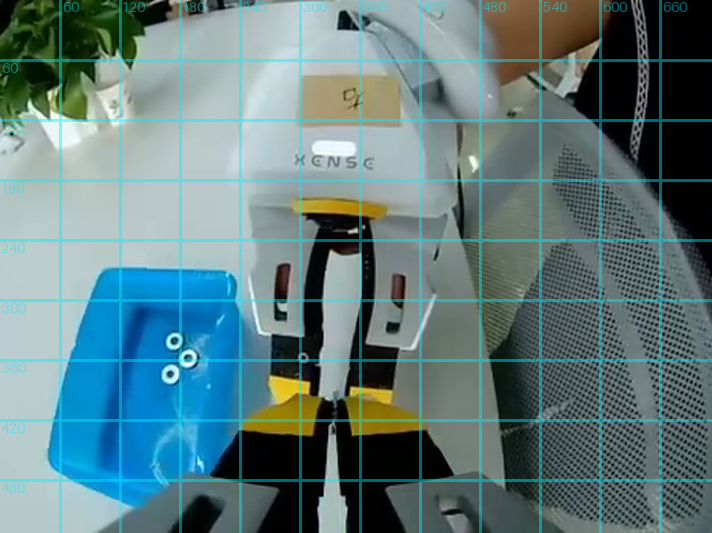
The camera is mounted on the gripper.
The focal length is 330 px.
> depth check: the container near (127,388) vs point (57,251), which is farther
point (57,251)
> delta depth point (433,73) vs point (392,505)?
28mm
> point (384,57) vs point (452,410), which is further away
point (452,410)
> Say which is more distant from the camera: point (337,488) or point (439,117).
point (337,488)
